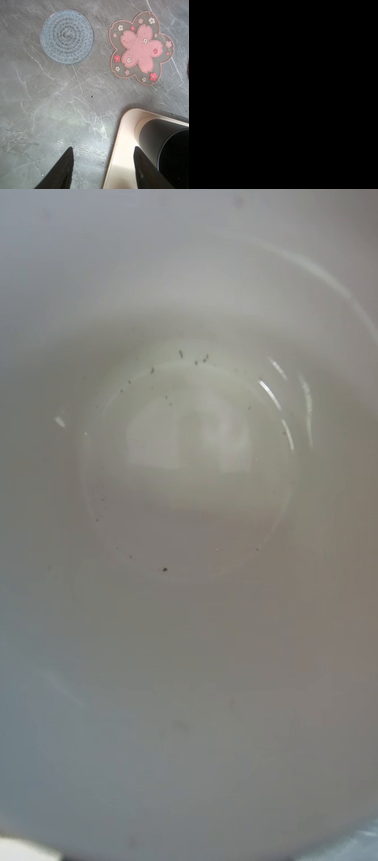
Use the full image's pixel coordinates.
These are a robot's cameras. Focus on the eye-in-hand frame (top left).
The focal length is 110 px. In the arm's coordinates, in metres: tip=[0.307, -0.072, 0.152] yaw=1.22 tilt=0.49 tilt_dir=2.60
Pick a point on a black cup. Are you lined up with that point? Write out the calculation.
Black cup: pixel (185, 155)
Where the gripper would land: (96, 118)
Error right in the image ≈ 0.154 m
Error up in the image ≈ -0.052 m
Image right, in the arm's axes = (cos(yaw), sin(yaw)) = (cos(1.22), sin(1.22)) = (0.344, 0.939)
Image up, in the arm's axes = (-sin(yaw), cos(yaw)) = (-0.939, 0.344)
Move = error right × image right + error up × image up = 0.154 × (0.344, 0.939) + (-0.052) × (-0.939, 0.344) = (0.102, 0.127) m
Target = tip + move = (0.307, -0.072) + (0.102, 0.127) = (0.409, 0.055) m
Distance to move = √(0.102² + 0.127²) = 0.163 m
Lined up (within 0.02 m)? 0.163 ≥ 0.02, so no
